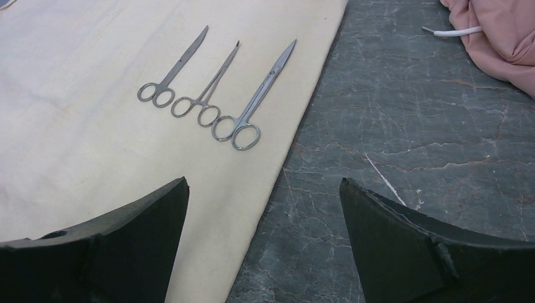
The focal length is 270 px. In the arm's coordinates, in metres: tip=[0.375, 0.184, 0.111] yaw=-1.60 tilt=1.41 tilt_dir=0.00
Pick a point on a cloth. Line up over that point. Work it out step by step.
Cloth: pixel (95, 148)
Where the gripper would land: (282, 228)
Offset right in the picture ≈ -0.210 m
Offset up in the picture ≈ 0.098 m
Picture right, in the arm's axes = (cos(yaw), sin(yaw)) = (cos(-1.60), sin(-1.60)) = (-0.029, -1.000)
Picture up, in the arm's axes = (-sin(yaw), cos(yaw)) = (1.000, -0.029)
Move = offset right × picture right + offset up × picture up = -0.210 × (-0.029, -1.000) + 0.098 × (1.000, -0.029) = (0.104, 0.207) m
Goal = tip + move = (0.375, 0.184) + (0.104, 0.207) = (0.479, 0.391) m
Distance to move = √(0.104² + 0.207²) = 0.232 m
Lined up already (within 0.02 m)? 0.232 ≥ 0.02, so no
